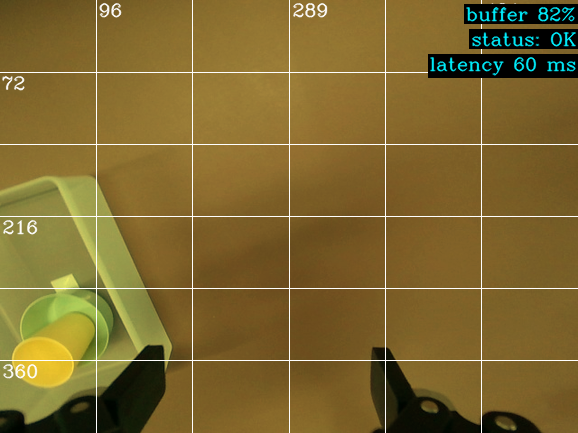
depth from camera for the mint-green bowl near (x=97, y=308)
Approximately 52.6 centimetres.
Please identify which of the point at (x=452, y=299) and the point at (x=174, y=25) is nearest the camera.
The point at (x=174, y=25).
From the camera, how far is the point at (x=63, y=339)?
Approximately 46.8 centimetres.
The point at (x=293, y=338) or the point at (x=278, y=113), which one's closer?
The point at (x=278, y=113).
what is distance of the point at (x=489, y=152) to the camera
Approximately 52.7 centimetres.
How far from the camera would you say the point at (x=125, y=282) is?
Approximately 48.0 centimetres.
